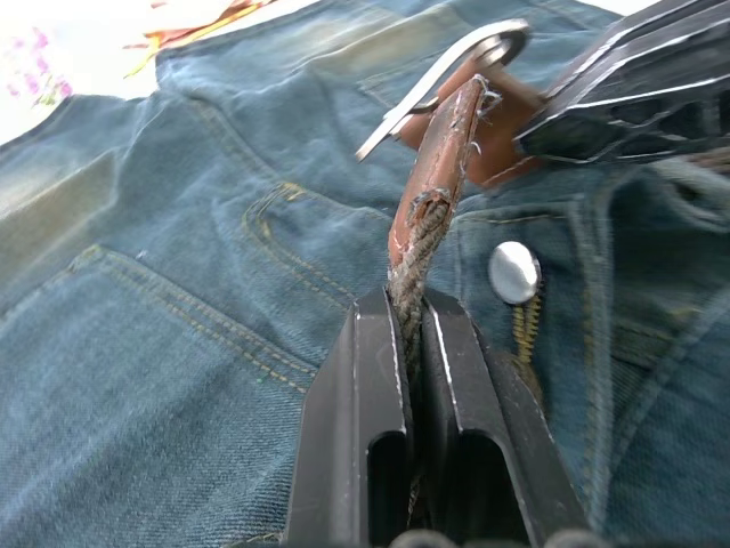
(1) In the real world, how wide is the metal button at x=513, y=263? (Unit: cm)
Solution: 1.5 centimeters
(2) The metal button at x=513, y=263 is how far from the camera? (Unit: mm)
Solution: 133 millimeters
